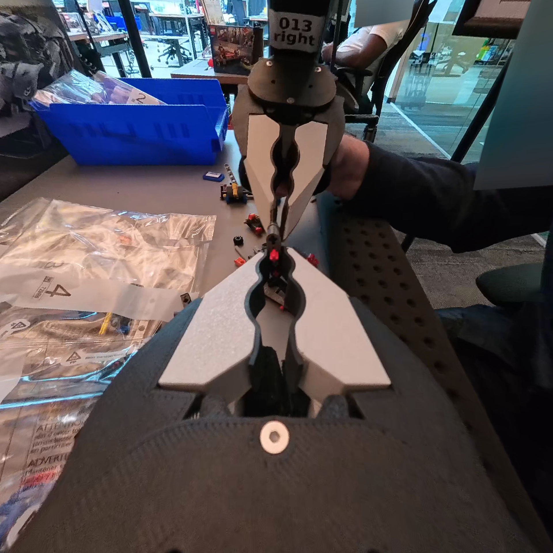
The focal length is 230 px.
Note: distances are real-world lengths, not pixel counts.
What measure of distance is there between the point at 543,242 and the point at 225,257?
6.949 ft

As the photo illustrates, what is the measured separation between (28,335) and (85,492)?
0.210 metres

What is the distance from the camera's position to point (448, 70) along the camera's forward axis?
11.028ft

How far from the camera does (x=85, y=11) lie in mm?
2136

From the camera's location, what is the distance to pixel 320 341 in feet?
0.247

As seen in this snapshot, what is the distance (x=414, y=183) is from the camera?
30.6cm

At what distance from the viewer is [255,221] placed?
335 millimetres

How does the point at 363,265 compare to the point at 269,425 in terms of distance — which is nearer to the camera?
the point at 269,425

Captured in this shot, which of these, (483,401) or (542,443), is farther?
(483,401)

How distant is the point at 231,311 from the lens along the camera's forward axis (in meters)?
0.088

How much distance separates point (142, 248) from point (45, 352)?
0.497 ft

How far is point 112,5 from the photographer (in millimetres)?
3244

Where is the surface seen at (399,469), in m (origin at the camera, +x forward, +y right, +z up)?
(0.045, 0.024, -0.037)

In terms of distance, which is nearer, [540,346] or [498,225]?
[540,346]

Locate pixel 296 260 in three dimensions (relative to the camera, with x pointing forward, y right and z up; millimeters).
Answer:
(119, 10, 8)

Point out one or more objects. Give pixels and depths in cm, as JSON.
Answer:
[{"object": "small dark assembly", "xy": [274, 271], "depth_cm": 13.9}, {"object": "table", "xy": [167, 191], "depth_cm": 39.8}, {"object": "blue bin", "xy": [134, 129], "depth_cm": 40.5}]

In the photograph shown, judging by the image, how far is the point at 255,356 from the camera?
71 mm

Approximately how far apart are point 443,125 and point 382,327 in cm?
399.5
